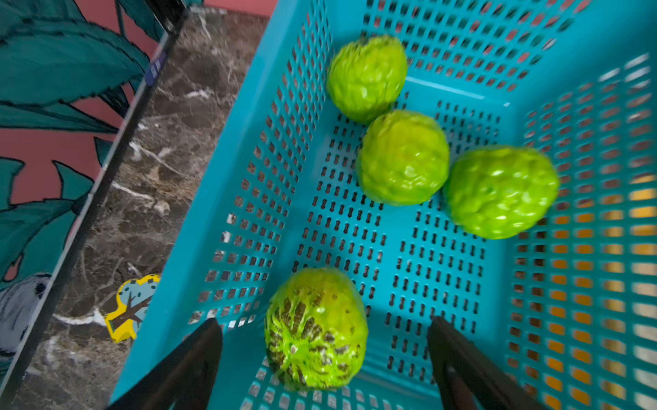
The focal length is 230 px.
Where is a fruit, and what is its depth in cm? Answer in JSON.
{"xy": [316, 323], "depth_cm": 13.9}
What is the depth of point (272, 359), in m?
0.152
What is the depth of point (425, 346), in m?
0.194
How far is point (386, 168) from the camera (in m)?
0.161
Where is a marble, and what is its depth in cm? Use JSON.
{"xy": [74, 370], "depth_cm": 19.4}
